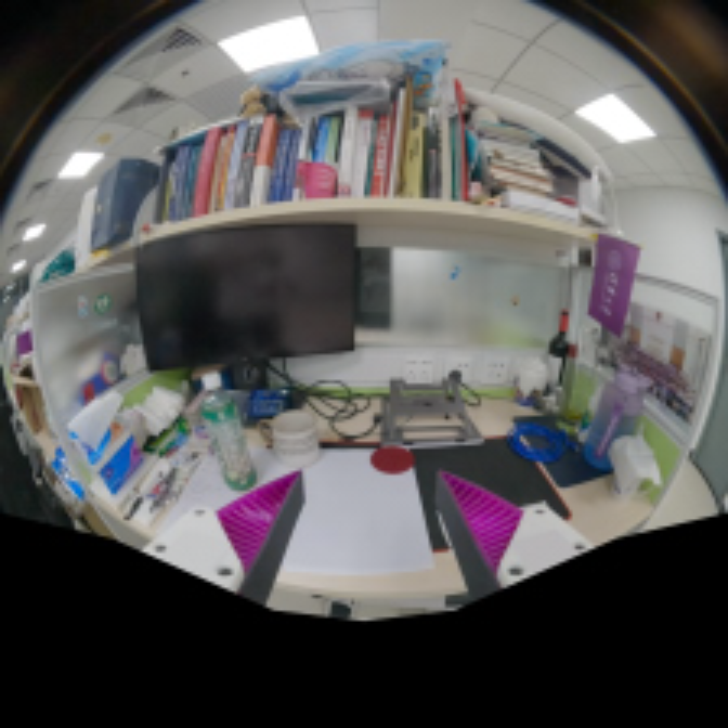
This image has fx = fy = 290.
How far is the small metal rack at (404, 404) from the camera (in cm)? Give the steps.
True size: about 18.9 cm
Opposite edges: (385, 411), (463, 411)
Size in the image = 463 - 385 = 78 px
Depth = focal length * true size / size in the image = 290 * 18.9 / 78 = 70.3 cm
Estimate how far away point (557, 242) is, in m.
0.542
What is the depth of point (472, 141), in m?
0.377
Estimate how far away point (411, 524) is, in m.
0.383
